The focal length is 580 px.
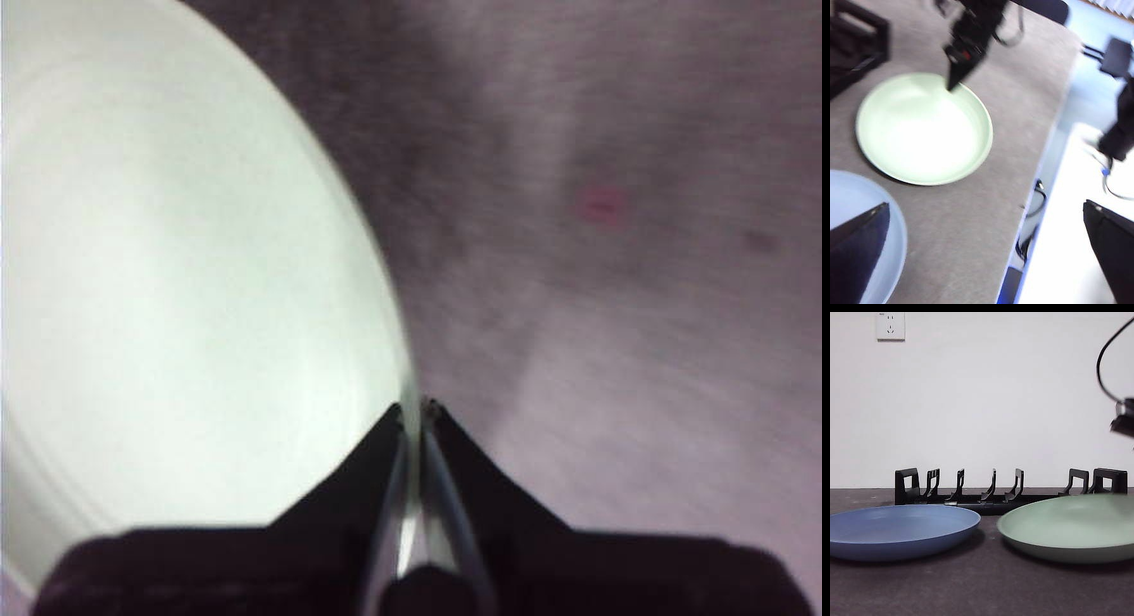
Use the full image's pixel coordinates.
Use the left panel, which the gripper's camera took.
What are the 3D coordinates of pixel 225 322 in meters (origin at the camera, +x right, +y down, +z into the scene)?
(-0.058, 0.005, 0.170)

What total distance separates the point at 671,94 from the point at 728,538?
12.0 centimetres

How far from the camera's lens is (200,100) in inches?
5.88

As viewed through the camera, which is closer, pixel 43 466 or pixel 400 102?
pixel 400 102

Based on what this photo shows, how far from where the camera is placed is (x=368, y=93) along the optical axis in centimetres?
15.5

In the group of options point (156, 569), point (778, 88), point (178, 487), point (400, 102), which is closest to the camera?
point (156, 569)

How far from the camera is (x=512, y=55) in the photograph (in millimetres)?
144

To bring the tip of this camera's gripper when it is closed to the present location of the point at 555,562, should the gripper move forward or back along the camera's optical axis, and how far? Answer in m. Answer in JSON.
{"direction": "back", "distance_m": 0.078}

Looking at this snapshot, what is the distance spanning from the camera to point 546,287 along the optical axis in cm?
15.7

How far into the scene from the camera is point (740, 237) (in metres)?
0.141

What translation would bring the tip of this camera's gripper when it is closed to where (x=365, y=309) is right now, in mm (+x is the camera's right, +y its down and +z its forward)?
(-15, -25, 22)

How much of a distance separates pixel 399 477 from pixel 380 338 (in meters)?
0.059

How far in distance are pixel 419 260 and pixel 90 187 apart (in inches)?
3.82

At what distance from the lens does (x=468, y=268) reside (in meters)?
0.161

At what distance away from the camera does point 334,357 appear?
0.162 m

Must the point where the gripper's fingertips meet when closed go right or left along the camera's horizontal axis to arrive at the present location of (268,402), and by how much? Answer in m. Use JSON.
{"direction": "left", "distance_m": 0.046}

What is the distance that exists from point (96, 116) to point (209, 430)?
0.096 meters

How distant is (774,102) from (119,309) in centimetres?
18.5

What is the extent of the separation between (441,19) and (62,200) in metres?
0.121

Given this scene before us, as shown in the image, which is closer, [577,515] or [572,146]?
[572,146]

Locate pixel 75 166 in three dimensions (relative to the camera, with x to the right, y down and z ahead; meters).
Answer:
(-0.099, -0.040, 0.166)

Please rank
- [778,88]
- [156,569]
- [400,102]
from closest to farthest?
[156,569] < [778,88] < [400,102]

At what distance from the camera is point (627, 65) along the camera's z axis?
0.138m

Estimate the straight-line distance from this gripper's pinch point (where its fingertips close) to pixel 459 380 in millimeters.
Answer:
38

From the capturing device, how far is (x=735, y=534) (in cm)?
16.0

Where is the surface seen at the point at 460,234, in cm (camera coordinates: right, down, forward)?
(1.1, -2.0, 15.9)
